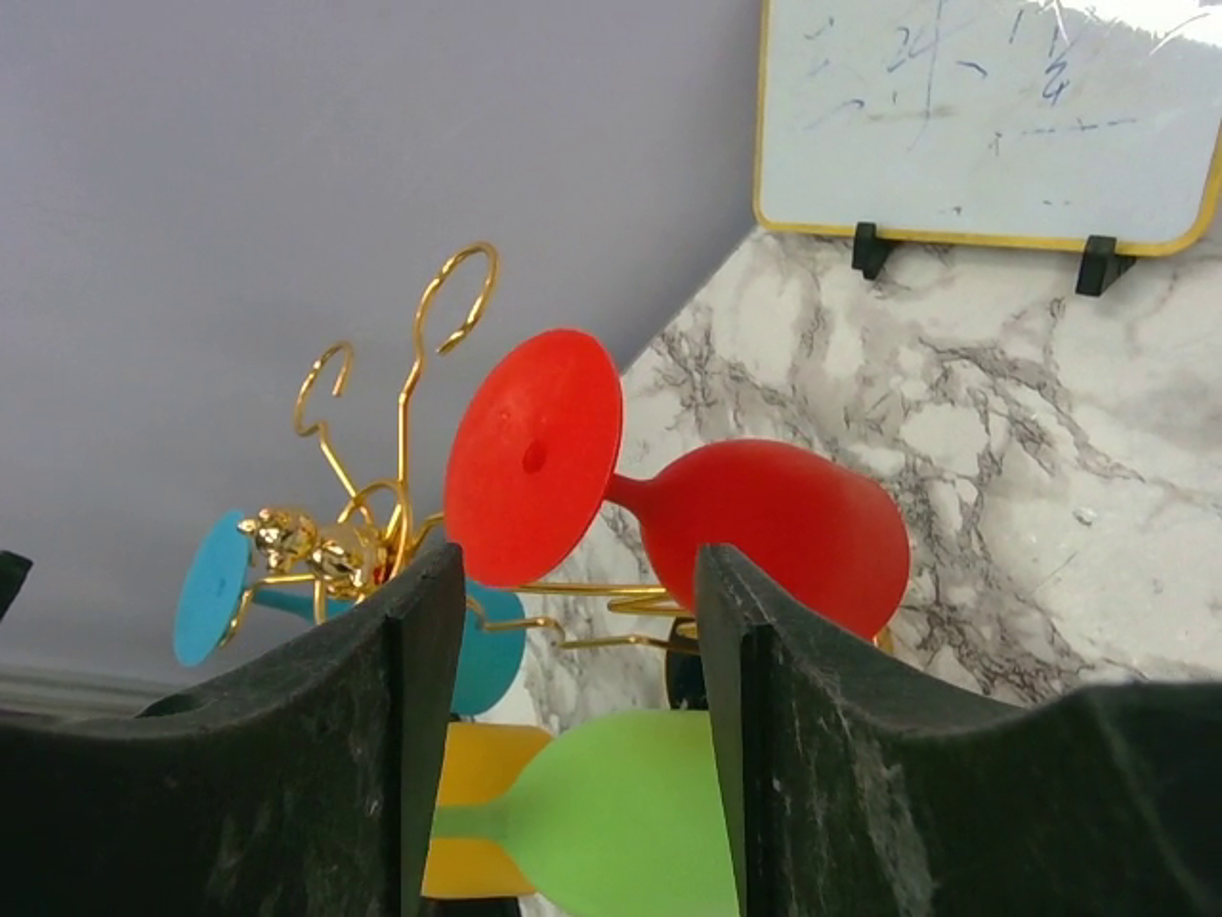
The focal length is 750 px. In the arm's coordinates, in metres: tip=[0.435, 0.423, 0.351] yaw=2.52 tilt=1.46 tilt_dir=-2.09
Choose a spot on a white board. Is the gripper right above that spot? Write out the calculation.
White board: at (990, 123)
Going straight down, the gripper lands at: (1047, 752)
Offset right in the picture ≈ 0.086 m, after correcting for the viewing angle (in raw pixels, the point is left of the landing spot)
Offset up in the picture ≈ 0.323 m
Picture right, in the arm's axes = (cos(yaw), sin(yaw)) = (cos(2.52), sin(2.52)) = (-0.813, 0.582)
Picture up, in the arm's axes = (-sin(yaw), cos(yaw)) = (-0.582, -0.813)
Move = offset right × picture right + offset up × picture up = 0.086 × (-0.813, 0.582) + 0.323 × (-0.582, -0.813) = (-0.258, -0.213) m
Target = tip + move = (0.435, 0.423) + (-0.258, -0.213) = (0.177, 0.210) m
Distance to move = √((-0.258)² + (-0.213)²) = 0.335 m
Lined up (within 0.02 m)? 0.335 ≥ 0.02, so no
